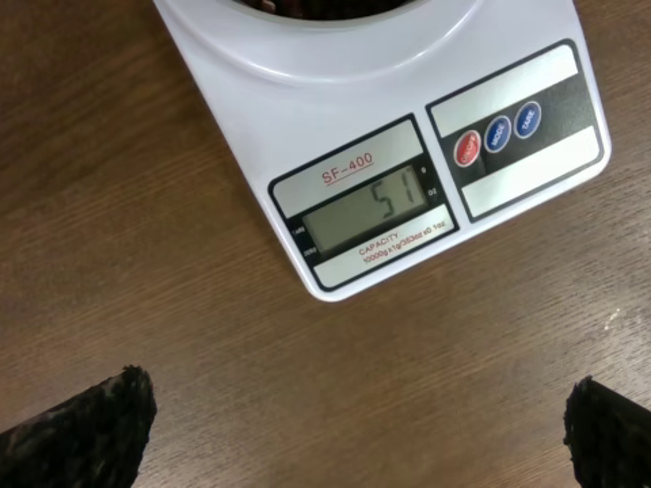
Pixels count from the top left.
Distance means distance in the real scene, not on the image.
What's the length of the vector from point (610, 414) to point (58, 354)? Reply in plain English. Answer: Best guess: 23.1 centimeters.
depth from camera for point (455, 111)
Reply in plain English. Answer: Around 17.9 centimeters.
camera to point (610, 414) distance pls
Reply in plain English. Answer: 7.8 centimeters, roughly.
What distance separates point (491, 250) from point (402, 387)? Reply in plain English. Answer: Just about 8.3 centimeters.
How far is point (58, 354) from me, looking through this camera? Reply in plain English. Answer: Estimated at 22.1 centimeters.
Depth of point (634, 335) from the viewer? Reply in plain English. Answer: I'd say 21.6 centimeters.
Measure the straight-line distance from point (380, 415) to point (634, 335). Reply in plain English. Answer: It comes to 14.0 centimeters.
Find the distance between point (491, 250) and the camera. Reply in plain English. Answer: Roughly 21.0 centimeters.
